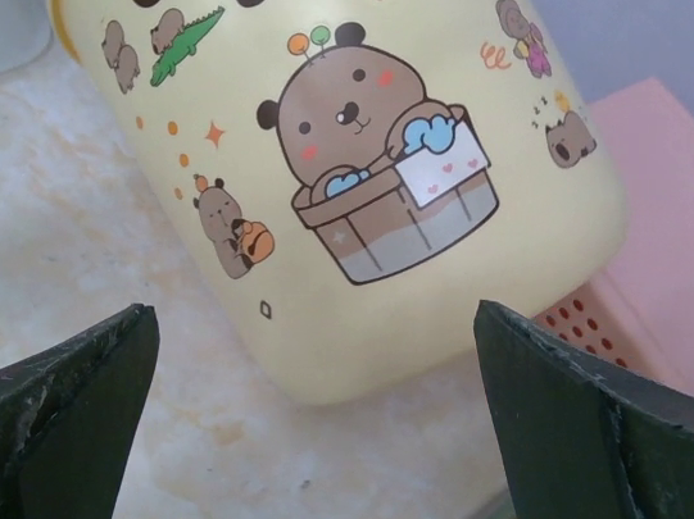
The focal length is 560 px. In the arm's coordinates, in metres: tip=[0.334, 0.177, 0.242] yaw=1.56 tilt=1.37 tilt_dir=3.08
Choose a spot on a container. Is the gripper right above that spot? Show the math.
Container: at (325, 65)
Going straight down, the gripper lands at: (239, 442)
Offset right in the image ≈ 0.004 m
Offset up in the image ≈ 0.099 m
Image right, in the arm's axes = (cos(yaw), sin(yaw)) = (cos(1.56), sin(1.56)) = (0.011, 1.000)
Image up, in the arm's axes = (-sin(yaw), cos(yaw)) = (-1.000, 0.011)
Move = offset right × image right + offset up × image up = 0.004 × (0.011, 1.000) + 0.099 × (-1.000, 0.011) = (-0.099, 0.005) m
New position = tip + move = (0.334, 0.177) + (-0.099, 0.005) = (0.235, 0.182) m
Distance to move = √((-0.099)² + 0.005²) = 0.099 m
Lined up (within 0.02 m)? 0.099 ≥ 0.02, so no
